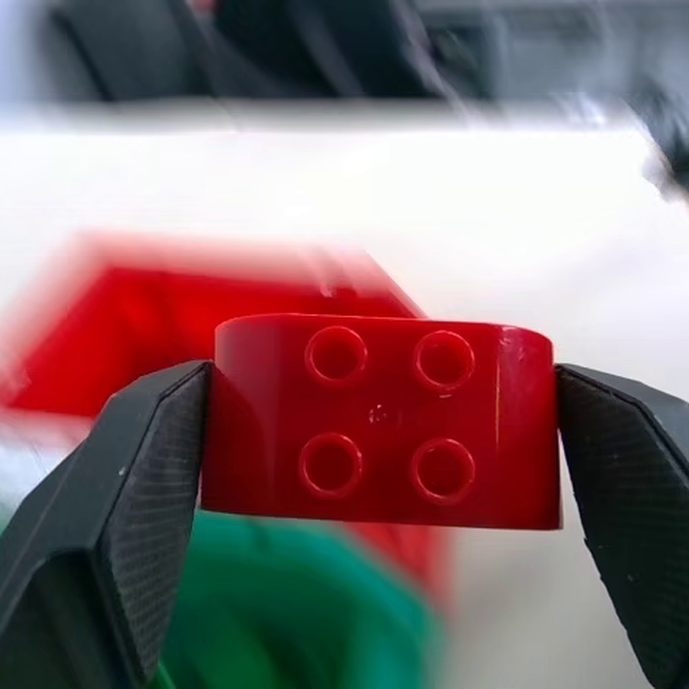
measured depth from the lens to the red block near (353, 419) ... 0.087 m.
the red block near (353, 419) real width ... 0.031 m.
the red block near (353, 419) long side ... 0.057 m.
